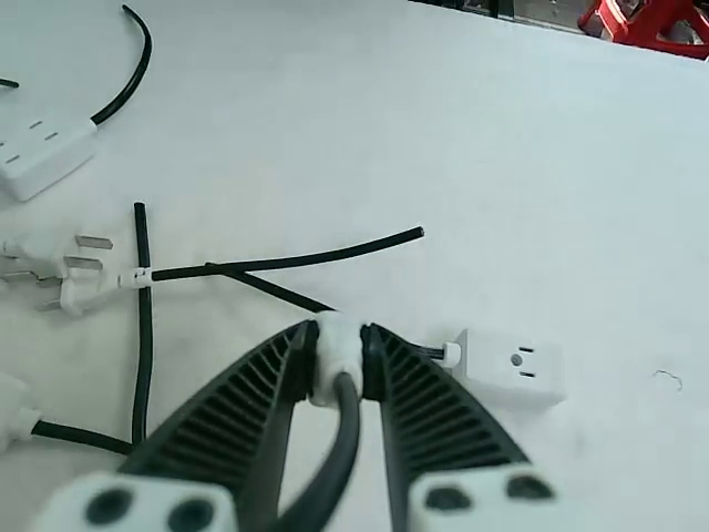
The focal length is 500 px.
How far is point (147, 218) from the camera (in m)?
0.262
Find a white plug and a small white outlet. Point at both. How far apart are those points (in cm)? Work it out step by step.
White plug: pixel (336, 366), depth ~ 12.1 cm
Small white outlet: pixel (511, 366), depth ~ 22.5 cm
Gap across the image ~ 7.6 cm
Depth gap = 22.5 - 12.1 = 10.4 cm
Distance = sqrt(gap across the image**2 + depth gap**2) = sqrt(7.6**2 + 10.4**2) = 12.9 cm
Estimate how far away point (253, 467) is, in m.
0.083
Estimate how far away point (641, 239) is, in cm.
29.7
